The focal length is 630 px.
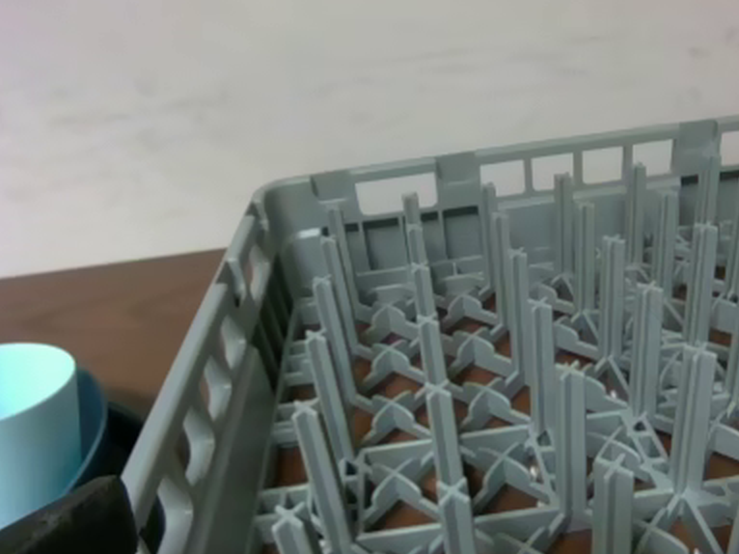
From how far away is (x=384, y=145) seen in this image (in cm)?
58.6

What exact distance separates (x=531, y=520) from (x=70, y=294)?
0.488 m

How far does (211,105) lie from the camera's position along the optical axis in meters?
0.577

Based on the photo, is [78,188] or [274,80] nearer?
[274,80]

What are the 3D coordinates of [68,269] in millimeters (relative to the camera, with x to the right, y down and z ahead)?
(-295, -7, 659)

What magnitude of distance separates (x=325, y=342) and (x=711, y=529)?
19.9 cm

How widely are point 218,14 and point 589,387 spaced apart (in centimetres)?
42.4

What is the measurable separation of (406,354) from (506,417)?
9.5cm

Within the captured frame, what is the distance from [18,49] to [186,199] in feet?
0.579

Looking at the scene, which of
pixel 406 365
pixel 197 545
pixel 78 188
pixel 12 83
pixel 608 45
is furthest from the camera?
pixel 78 188

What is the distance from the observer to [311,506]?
302mm

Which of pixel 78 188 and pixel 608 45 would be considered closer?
pixel 608 45

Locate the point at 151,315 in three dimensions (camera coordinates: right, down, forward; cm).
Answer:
(-17.9, 3.3, 54.4)

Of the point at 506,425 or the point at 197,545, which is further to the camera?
the point at 506,425

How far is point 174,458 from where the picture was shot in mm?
247

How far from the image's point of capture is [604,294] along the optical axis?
362 mm

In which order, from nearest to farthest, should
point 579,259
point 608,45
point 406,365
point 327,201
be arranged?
point 406,365
point 579,259
point 327,201
point 608,45

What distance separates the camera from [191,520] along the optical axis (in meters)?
0.247

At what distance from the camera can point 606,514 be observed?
203mm

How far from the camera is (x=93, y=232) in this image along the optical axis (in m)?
0.639

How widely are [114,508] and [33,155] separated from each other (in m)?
0.592

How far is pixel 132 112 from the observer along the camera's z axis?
0.583 m

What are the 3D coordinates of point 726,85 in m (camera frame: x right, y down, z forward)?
(0.329, -0.176, 0.546)
